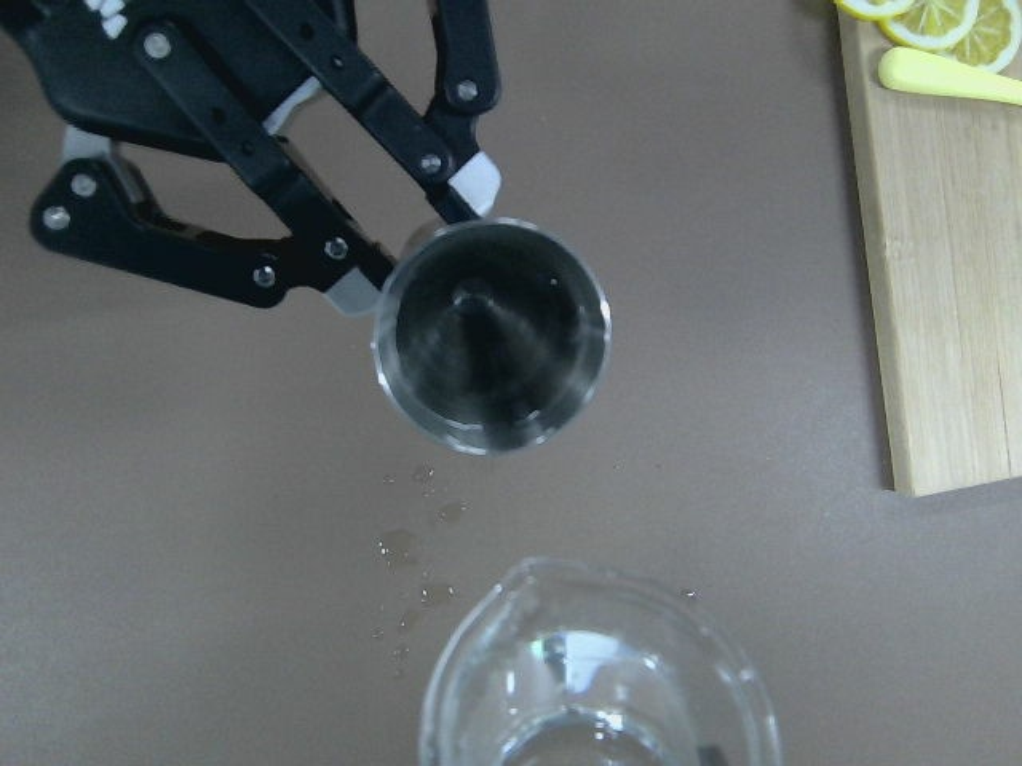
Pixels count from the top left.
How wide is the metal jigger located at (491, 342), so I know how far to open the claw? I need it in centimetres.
4.4 centimetres.
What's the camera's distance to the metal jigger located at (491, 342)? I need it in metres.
0.168 metres.
